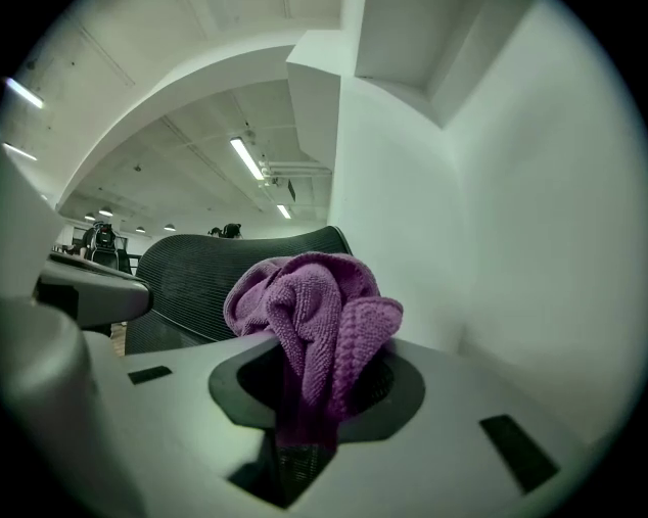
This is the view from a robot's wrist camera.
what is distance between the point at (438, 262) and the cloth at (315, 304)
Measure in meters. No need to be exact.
about 0.20 m
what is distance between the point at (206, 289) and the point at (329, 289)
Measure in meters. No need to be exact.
about 0.19 m
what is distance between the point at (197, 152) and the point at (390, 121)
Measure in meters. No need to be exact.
about 4.05 m
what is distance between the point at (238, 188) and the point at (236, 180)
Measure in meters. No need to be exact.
about 0.43 m
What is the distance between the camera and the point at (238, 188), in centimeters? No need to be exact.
about 396 cm
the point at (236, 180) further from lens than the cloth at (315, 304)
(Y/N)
Y
